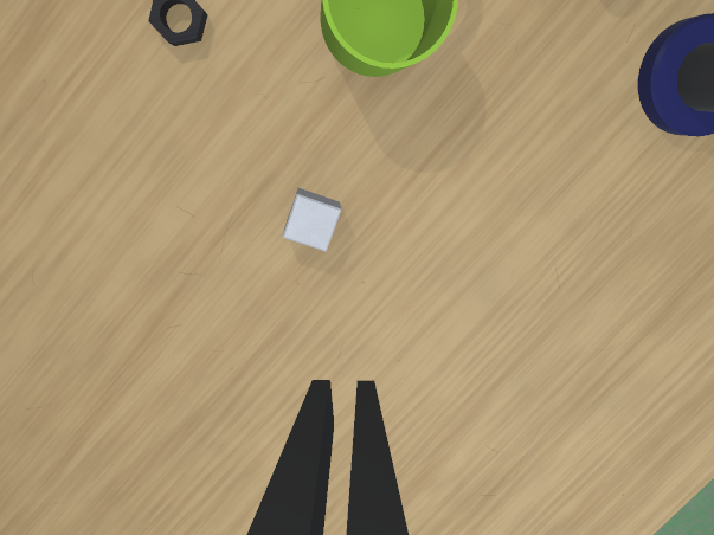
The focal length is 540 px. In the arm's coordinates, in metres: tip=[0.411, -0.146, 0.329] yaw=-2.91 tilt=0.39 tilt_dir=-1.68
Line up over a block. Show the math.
Block: pixel (312, 219)
Going straight down, the gripper lands at: (323, 193)
Error right in the image ≈ -0.010 m
Error up in the image ≈ -0.014 m
Image right, in the arm's axes = (cos(yaw), sin(yaw)) = (cos(-2.91), sin(-2.91)) = (-0.973, -0.230)
Image up, in the arm's axes = (-sin(yaw), cos(yaw)) = (0.230, -0.973)
Move = error right × image right + error up × image up = -0.010 × (-0.973, -0.230) + (-0.014) × (0.230, -0.973) = (0.007, 0.016) m
Goal = tip + move = (0.411, -0.146) + (0.007, 0.016) = (0.418, -0.130) m
Distance to move = √(0.007² + 0.016²) = 0.017 m
Lined up to begin with (within 0.02 m)? 0.017 < 0.02, so yes
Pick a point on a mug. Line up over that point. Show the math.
Mug: pixel (386, 15)
Going straight down, the gripper lands at: (323, 193)
Error right in the image ≈ 0.048 m
Error up in the image ≈ 0.128 m
Image right, in the arm's axes = (cos(yaw), sin(yaw)) = (cos(-2.91), sin(-2.91)) = (-0.973, -0.230)
Image up, in the arm's axes = (-sin(yaw), cos(yaw)) = (0.230, -0.973)
Move = error right × image right + error up × image up = 0.048 × (-0.973, -0.230) + 0.128 × (0.230, -0.973) = (-0.017, -0.136) m
Goal = tip + move = (0.411, -0.146) + (-0.017, -0.136) = (0.394, -0.282) m
Distance to move = √((-0.017)² + (-0.136)²) = 0.137 m
Lined up to begin with (within 0.02 m)? 0.137 ≥ 0.02, so no
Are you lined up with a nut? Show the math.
Nut: pixel (162, 8)
Going straight down, the gripper lands at: (323, 193)
Error right in the image ≈ -0.104 m
Error up in the image ≈ 0.128 m
Image right, in the arm's axes = (cos(yaw), sin(yaw)) = (cos(-2.91), sin(-2.91)) = (-0.973, -0.230)
Image up, in the arm's axes = (-sin(yaw), cos(yaw)) = (0.230, -0.973)
Move = error right × image right + error up × image up = -0.104 × (-0.973, -0.230) + 0.128 × (0.230, -0.973) = (0.131, -0.101) m
Goal = tip + move = (0.411, -0.146) + (0.131, -0.101) = (0.542, -0.247) m
Distance to move = √(0.131² + (-0.101)²) = 0.165 m
Lined up (within 0.02 m)? 0.165 ≥ 0.02, so no
